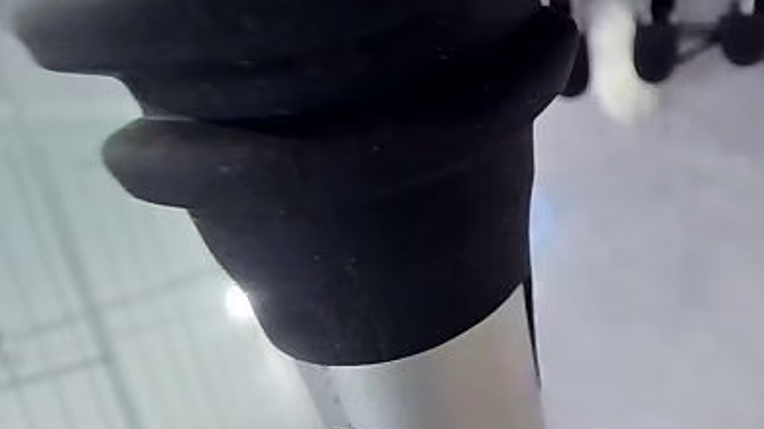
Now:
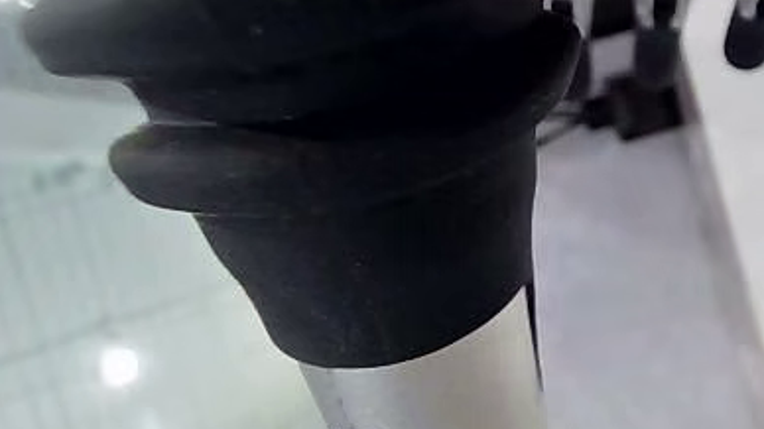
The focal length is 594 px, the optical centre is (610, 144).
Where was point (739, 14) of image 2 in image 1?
on the gripper
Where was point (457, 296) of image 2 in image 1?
on the gripper
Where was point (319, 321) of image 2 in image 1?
on the gripper
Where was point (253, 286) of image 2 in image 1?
on the gripper
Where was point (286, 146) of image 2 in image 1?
on the gripper
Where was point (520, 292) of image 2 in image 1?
on the gripper
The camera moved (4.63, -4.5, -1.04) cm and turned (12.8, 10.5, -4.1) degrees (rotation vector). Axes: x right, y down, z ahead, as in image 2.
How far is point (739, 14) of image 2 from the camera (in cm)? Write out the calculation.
Match in image 1: it moves with the camera, so can't triangulate
Depth by eye: about 19.5 cm
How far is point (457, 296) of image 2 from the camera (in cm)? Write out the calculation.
Match in image 1: it moves with the camera, so can't triangulate
Depth by eye: about 6.7 cm
